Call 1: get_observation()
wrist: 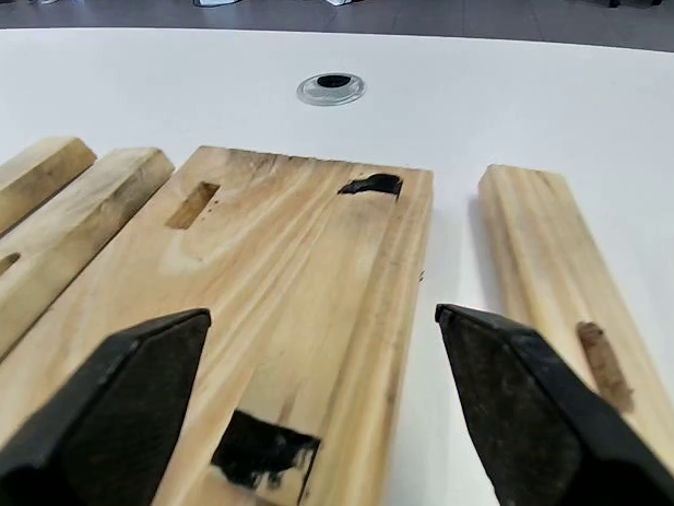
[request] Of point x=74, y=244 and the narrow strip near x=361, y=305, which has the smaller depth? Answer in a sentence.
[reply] Comparing point x=74, y=244 and the narrow strip near x=361, y=305, the smaller distance from the camera belongs to the narrow strip near x=361, y=305.
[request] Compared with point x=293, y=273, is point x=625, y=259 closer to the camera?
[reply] no
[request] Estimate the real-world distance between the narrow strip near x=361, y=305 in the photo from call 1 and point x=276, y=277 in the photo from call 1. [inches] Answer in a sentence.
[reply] In the real scene, the narrow strip near x=361, y=305 in the photo from call 1 and point x=276, y=277 in the photo from call 1 are separated by 1.5 in, point to point.
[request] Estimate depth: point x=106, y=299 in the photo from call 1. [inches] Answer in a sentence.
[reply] Seen from the camera, point x=106, y=299 in the photo from call 1 lies at a depth of 5.4 in.
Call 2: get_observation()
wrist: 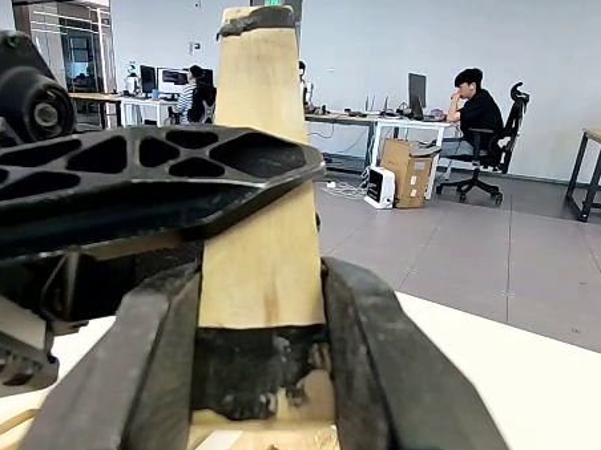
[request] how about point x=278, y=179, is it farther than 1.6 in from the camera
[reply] yes
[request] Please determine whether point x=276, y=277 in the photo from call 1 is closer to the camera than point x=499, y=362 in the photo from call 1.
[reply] no
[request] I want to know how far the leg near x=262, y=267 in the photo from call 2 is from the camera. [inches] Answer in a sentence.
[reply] The estimated depth of the leg near x=262, y=267 in the photo from call 2 from the camera is 3.5 in.
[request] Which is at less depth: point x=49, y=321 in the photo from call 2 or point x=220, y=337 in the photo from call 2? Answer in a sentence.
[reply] Between point x=220, y=337 in the photo from call 2 and point x=49, y=321 in the photo from call 2, the nearer to the camera turns out to be point x=220, y=337 in the photo from call 2.
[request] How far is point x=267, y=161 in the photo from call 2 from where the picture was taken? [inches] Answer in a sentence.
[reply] Point x=267, y=161 in the photo from call 2 has a depth from the camera of 3.7 in.
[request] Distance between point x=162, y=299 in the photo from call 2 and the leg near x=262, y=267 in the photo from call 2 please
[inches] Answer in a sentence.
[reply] The direct distance between point x=162, y=299 in the photo from call 2 and the leg near x=262, y=267 in the photo from call 2 works out to 0.9 in.
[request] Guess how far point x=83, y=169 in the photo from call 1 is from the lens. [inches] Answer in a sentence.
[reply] The camera depth at point x=83, y=169 in the photo from call 1 is 8.7 in.
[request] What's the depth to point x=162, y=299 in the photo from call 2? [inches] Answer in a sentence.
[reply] The distance between the camera and point x=162, y=299 in the photo from call 2 comes out to 2.9 in.
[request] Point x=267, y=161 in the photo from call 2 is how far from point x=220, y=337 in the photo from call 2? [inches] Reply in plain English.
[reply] Straight-line distance, point x=220, y=337 in the photo from call 2 to point x=267, y=161 in the photo from call 2: 1.6 in.
